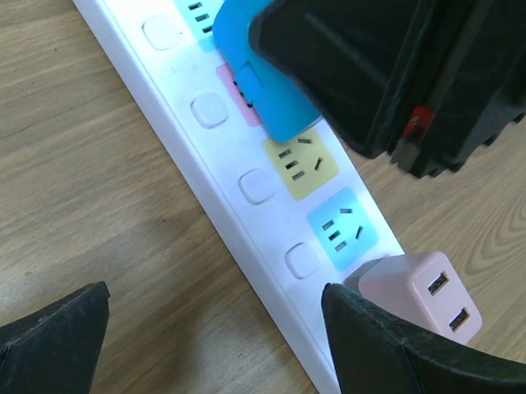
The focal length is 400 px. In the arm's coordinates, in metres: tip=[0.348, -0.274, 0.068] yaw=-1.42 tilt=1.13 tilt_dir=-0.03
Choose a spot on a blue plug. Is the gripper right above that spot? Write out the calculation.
Blue plug: pixel (259, 67)
Where the gripper would land: (181, 301)
Offset right in the image ~ 0.018 m
Offset up in the image ~ 0.095 m
Image right, in the arm's axes = (cos(yaw), sin(yaw)) = (cos(-1.42), sin(-1.42)) = (0.150, -0.989)
Image up, in the arm's axes = (-sin(yaw), cos(yaw)) = (0.989, 0.150)
Move = offset right * image right + offset up * image up = 0.018 * (0.150, -0.989) + 0.095 * (0.989, 0.150) = (0.097, -0.004) m
Target = tip + move = (0.348, -0.274) + (0.097, -0.004) = (0.445, -0.278) m
Distance to move = sqrt(0.097**2 + (-0.004)**2) = 0.097 m
Lined up (within 0.02 m)? 0.097 >= 0.02, so no
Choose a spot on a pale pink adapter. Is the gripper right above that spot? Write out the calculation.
Pale pink adapter: pixel (423, 293)
Where the gripper would land: (181, 301)
Offset right in the image ~ 0.082 m
Offset up in the image ~ 0.000 m
Image right, in the arm's axes = (cos(yaw), sin(yaw)) = (cos(-1.42), sin(-1.42)) = (0.150, -0.989)
Image up, in the arm's axes = (-sin(yaw), cos(yaw)) = (0.989, 0.150)
Move = offset right * image right + offset up * image up = 0.082 * (0.150, -0.989) + 0.000 * (0.989, 0.150) = (0.012, -0.081) m
Target = tip + move = (0.348, -0.274) + (0.012, -0.081) = (0.360, -0.355) m
Distance to move = sqrt(0.012**2 + (-0.081)**2) = 0.082 m
Lined up (within 0.02 m)? 0.082 >= 0.02, so no
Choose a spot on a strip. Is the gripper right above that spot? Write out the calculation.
Strip: pixel (238, 230)
Where the gripper would land: (181, 301)
Offset right in the image ~ 0.020 m
Offset up in the image ~ 0.031 m
Image right, in the arm's axes = (cos(yaw), sin(yaw)) = (cos(-1.42), sin(-1.42)) = (0.150, -0.989)
Image up, in the arm's axes = (-sin(yaw), cos(yaw)) = (0.989, 0.150)
Move = offset right * image right + offset up * image up = 0.020 * (0.150, -0.989) + 0.031 * (0.989, 0.150) = (0.034, -0.015) m
Target = tip + move = (0.348, -0.274) + (0.034, -0.015) = (0.382, -0.289) m
Distance to move = sqrt(0.034**2 + (-0.015)**2) = 0.037 m
Lined up (within 0.02 m)? 0.037 >= 0.02, so no
